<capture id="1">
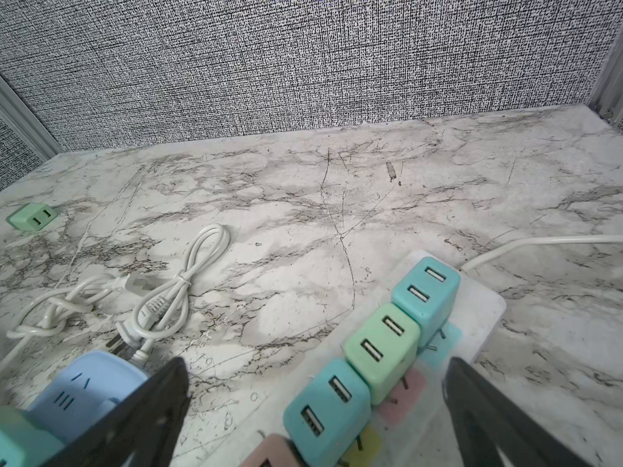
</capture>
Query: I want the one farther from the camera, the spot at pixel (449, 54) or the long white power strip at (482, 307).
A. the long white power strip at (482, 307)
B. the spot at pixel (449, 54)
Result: B. the spot at pixel (449, 54)
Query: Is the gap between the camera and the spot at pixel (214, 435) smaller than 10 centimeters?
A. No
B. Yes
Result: A. No
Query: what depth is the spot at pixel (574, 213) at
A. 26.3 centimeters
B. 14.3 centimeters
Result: A. 26.3 centimeters
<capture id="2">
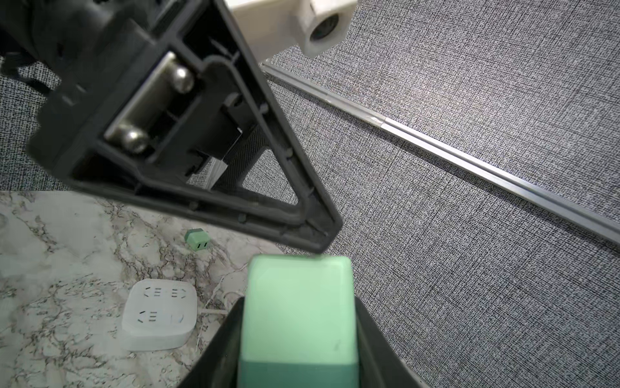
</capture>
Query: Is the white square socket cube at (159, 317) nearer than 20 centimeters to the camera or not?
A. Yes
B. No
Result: B. No
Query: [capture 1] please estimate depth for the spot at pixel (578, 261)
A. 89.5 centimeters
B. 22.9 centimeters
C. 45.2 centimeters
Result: B. 22.9 centimeters
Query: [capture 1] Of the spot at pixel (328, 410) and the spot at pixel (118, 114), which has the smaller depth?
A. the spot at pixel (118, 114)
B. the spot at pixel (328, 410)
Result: B. the spot at pixel (328, 410)
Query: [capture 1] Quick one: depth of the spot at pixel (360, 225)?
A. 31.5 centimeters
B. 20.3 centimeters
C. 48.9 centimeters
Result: A. 31.5 centimeters
